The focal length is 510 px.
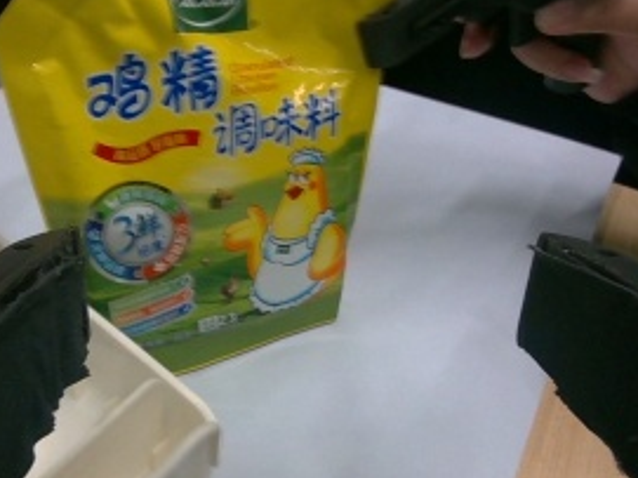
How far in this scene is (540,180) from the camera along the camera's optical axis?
1.439ft

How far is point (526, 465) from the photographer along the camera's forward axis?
0.775 feet

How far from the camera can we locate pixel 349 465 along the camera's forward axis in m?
0.22

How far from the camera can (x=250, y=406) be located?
232 mm

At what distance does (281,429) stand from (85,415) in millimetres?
85

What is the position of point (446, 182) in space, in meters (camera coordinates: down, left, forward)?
(-0.045, -0.098, 0.417)

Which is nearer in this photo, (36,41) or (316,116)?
(36,41)

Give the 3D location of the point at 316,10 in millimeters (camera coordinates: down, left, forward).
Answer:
(-87, 1, 195)

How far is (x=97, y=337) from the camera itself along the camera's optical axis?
193 mm

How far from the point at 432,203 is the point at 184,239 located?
0.23 m

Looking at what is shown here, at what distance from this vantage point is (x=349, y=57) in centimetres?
21.2

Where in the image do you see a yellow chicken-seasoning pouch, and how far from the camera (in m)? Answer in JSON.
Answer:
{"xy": [215, 109], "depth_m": 0.188}

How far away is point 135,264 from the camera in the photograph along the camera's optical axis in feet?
0.66

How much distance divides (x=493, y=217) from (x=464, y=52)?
6.00 inches

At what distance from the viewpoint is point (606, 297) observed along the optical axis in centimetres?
8.1

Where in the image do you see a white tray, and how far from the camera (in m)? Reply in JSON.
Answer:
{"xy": [147, 450], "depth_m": 0.182}

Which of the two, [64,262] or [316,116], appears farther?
[316,116]

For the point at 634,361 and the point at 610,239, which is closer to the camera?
the point at 634,361

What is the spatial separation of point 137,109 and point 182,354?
118 mm
